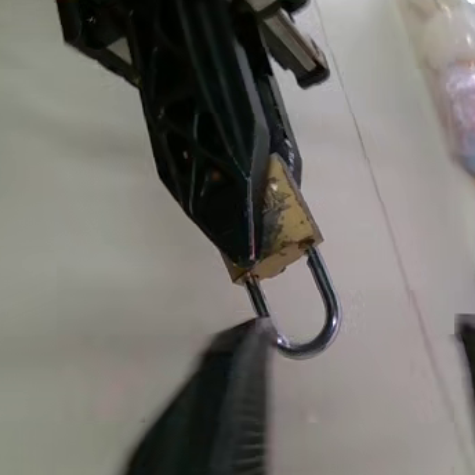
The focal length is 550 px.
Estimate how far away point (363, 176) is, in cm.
40.2
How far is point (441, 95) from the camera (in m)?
0.485
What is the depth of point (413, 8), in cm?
53.3
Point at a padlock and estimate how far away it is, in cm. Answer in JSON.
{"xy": [292, 235], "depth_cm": 13.5}
